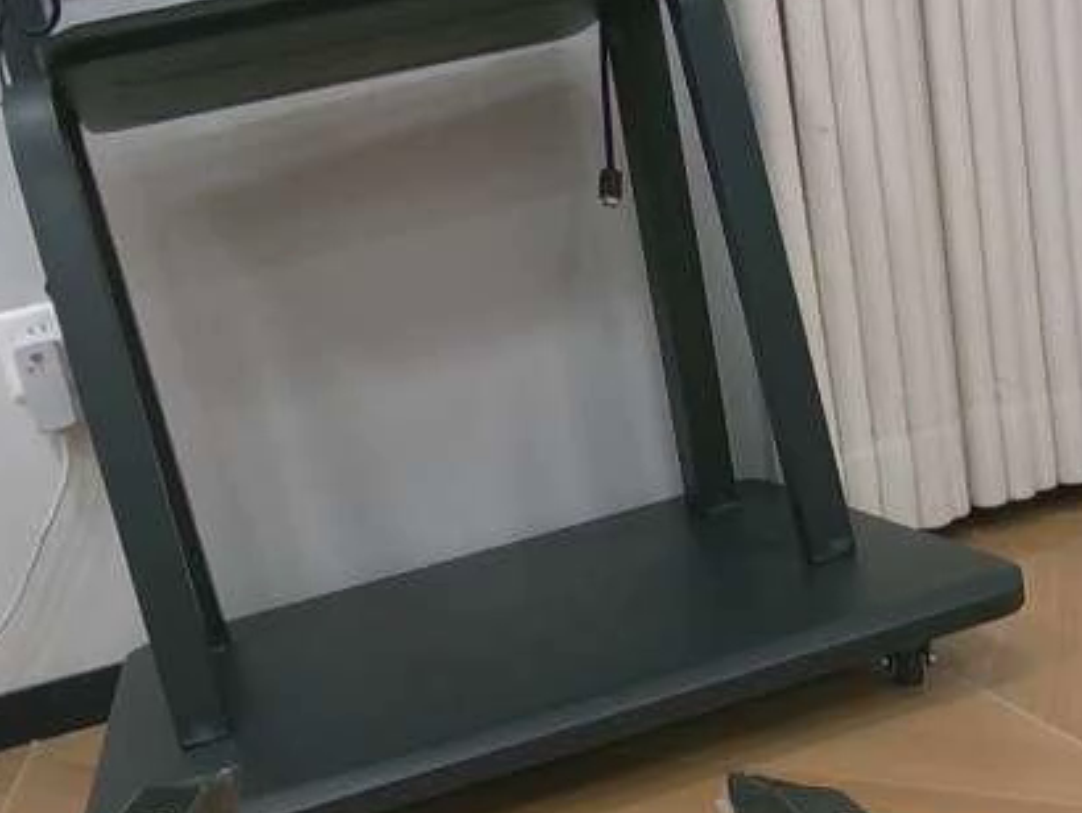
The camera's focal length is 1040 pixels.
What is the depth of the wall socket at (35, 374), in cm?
102.3
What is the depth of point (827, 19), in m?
0.916
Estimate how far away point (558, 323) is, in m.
1.096
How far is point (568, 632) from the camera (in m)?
0.839
